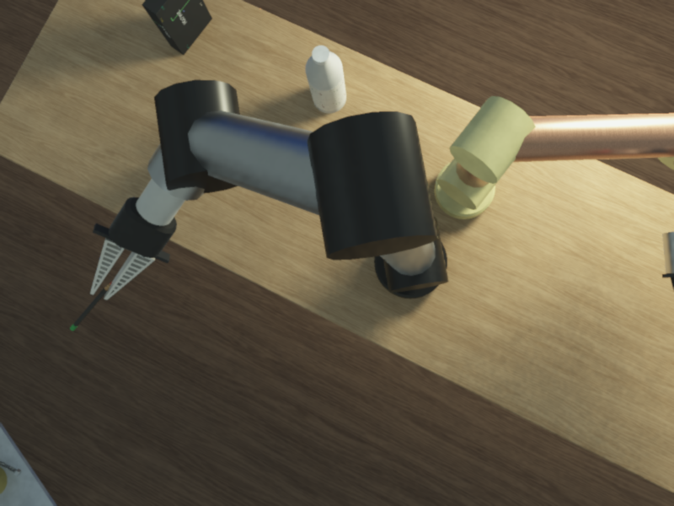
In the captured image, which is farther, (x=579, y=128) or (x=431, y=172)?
(x=431, y=172)

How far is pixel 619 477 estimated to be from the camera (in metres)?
2.05

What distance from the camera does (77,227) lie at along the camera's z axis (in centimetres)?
225.5

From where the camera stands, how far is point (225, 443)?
2.13 metres

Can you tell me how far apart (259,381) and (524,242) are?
1.11 metres

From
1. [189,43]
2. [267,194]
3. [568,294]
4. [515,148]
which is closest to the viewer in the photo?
[267,194]

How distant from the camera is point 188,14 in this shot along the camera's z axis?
1.33 meters

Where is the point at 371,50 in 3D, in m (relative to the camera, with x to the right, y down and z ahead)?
(0.115, -0.669, 2.272)

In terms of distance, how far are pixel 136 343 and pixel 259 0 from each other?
1.21 m

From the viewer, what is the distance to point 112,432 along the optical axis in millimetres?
2160

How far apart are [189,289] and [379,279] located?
1.07 metres

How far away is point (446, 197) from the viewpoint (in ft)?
4.28

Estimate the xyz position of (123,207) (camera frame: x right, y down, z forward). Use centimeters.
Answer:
(-28.5, -6.0, 92.1)

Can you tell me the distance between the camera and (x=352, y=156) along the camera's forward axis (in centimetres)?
59.9

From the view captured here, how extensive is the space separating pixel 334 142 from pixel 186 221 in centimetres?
81.3

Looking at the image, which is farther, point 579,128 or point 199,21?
point 199,21

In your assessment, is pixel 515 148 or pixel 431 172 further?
pixel 431 172

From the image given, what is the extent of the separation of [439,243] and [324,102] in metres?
0.36

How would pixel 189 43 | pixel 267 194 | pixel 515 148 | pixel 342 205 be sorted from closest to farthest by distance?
pixel 342 205, pixel 267 194, pixel 515 148, pixel 189 43

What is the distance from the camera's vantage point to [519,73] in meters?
2.23

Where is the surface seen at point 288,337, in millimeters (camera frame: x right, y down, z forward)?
(-152, 266, 2165)

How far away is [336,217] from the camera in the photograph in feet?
1.99

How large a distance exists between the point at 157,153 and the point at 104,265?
0.21m
